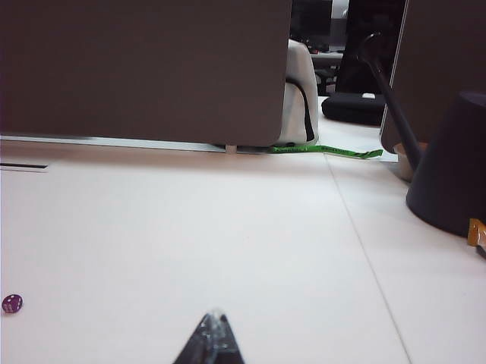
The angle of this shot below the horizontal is 25 degrees.
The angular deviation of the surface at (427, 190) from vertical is 7 degrees.
